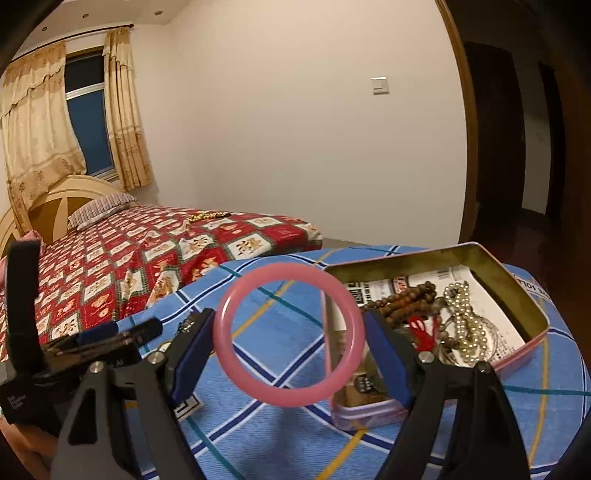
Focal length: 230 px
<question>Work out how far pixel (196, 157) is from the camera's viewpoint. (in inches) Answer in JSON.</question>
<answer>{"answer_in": 74.8}</answer>
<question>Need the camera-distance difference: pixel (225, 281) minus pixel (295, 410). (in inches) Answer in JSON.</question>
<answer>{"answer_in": 6.1}</answer>
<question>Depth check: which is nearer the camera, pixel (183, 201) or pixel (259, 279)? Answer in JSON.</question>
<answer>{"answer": "pixel (259, 279)"}</answer>
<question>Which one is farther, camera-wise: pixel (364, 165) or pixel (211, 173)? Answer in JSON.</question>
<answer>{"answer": "pixel (211, 173)"}</answer>
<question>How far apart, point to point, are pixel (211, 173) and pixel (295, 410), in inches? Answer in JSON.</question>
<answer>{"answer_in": 81.4}</answer>
